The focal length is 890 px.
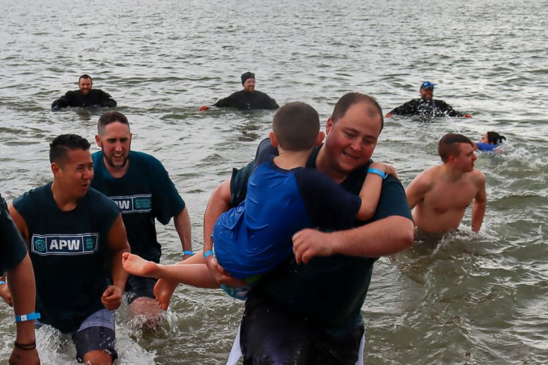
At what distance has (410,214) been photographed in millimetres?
4199

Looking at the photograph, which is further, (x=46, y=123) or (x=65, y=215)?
(x=46, y=123)

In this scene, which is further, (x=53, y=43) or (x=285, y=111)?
(x=53, y=43)

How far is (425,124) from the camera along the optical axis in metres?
19.2

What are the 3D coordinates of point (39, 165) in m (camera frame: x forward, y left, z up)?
(14.28, 3.85, 0.27)

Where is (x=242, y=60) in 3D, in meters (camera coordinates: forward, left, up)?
(35.69, 1.28, 4.94)

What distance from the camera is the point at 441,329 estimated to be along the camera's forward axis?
7837mm

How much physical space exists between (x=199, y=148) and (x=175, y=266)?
38.4 feet

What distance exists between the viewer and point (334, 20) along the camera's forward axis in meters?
68.6

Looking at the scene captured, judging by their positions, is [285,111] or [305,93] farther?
[305,93]

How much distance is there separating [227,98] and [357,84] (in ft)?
28.5

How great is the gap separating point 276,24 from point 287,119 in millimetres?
59821

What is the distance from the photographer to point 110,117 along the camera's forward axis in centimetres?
646

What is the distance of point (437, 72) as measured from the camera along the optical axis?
31900mm

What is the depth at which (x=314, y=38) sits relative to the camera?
162 ft

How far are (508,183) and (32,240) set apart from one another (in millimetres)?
9406

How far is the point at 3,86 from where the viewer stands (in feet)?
82.1

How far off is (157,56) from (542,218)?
87.4 ft

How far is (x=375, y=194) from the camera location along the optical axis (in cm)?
425

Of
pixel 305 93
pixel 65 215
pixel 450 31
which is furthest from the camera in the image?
pixel 450 31

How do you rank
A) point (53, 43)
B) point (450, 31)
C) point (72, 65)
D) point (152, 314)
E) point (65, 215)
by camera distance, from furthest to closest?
point (450, 31), point (53, 43), point (72, 65), point (152, 314), point (65, 215)

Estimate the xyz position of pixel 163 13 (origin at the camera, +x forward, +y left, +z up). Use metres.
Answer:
(78.48, 9.93, 15.21)

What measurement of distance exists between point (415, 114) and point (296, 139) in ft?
52.1
